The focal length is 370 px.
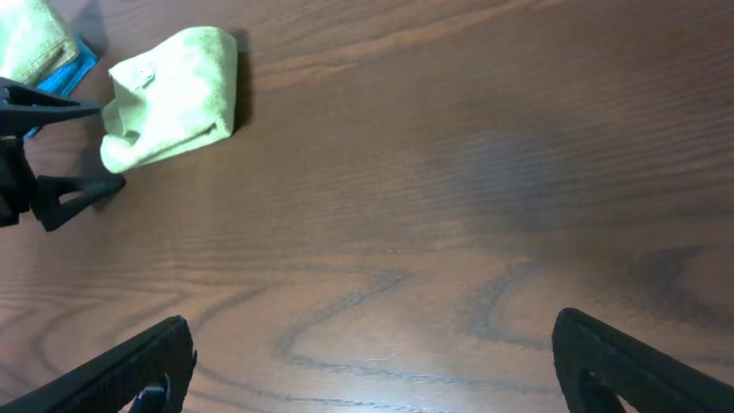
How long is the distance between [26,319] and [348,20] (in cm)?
46.0

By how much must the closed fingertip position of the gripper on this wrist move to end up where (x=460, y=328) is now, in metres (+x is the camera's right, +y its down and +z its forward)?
(0.060, 0.041, 0.133)

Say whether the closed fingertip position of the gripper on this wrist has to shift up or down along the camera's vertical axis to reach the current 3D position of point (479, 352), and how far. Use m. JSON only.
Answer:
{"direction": "down", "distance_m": 0.053}

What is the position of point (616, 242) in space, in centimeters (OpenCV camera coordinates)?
(14.2, 2.1, 20.8)

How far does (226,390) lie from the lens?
0.918 feet

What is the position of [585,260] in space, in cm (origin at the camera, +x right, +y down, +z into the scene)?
(12.7, 3.2, 21.1)

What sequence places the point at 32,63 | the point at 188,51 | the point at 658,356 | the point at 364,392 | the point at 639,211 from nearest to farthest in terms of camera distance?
the point at 658,356, the point at 639,211, the point at 364,392, the point at 188,51, the point at 32,63

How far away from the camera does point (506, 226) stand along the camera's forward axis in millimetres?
234

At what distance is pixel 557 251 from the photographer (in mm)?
218

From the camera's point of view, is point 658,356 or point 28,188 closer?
point 658,356

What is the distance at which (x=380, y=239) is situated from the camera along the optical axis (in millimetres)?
265

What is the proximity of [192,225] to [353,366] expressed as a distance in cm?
19.9

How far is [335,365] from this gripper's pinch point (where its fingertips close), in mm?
175

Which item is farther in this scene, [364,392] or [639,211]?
[364,392]

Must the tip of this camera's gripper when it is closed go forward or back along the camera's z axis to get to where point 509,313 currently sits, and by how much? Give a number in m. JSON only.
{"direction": "forward", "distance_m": 0.124}

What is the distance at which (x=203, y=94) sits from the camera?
12.74 inches

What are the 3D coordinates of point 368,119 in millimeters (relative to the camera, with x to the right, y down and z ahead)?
(4, -68, 296)

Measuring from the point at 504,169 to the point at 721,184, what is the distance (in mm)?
110

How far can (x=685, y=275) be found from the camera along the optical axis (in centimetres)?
19.2

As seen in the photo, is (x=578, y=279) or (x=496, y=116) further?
(x=496, y=116)

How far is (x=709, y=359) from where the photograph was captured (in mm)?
180

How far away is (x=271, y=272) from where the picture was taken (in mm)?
293

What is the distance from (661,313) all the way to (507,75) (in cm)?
17.2

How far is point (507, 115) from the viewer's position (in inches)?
9.95

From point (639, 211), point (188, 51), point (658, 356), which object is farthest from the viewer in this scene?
point (188, 51)

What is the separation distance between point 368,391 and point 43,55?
1.787 ft

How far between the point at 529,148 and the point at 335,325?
0.580ft
